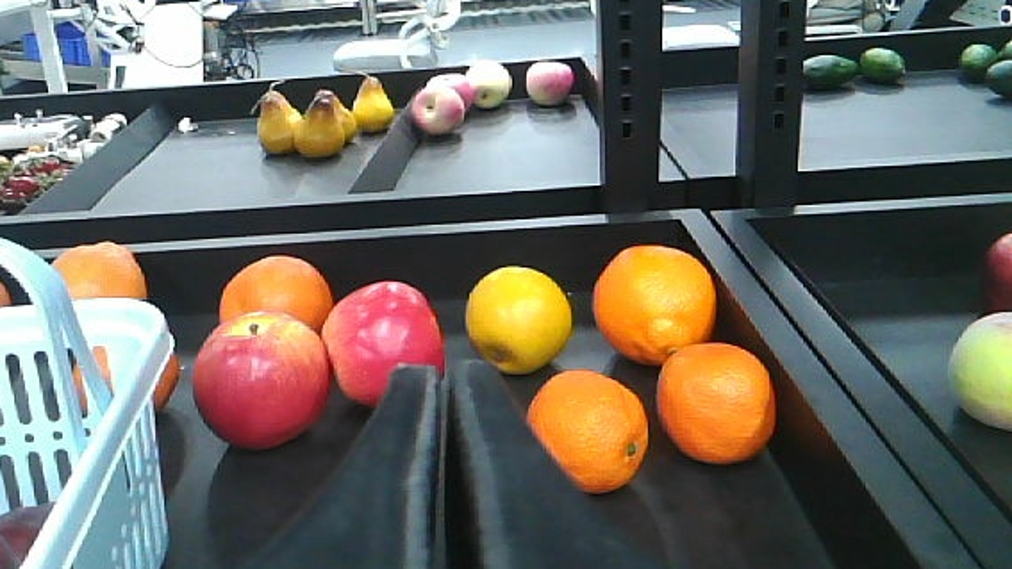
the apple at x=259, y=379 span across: 9.4 cm.
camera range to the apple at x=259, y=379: 58.4 cm.
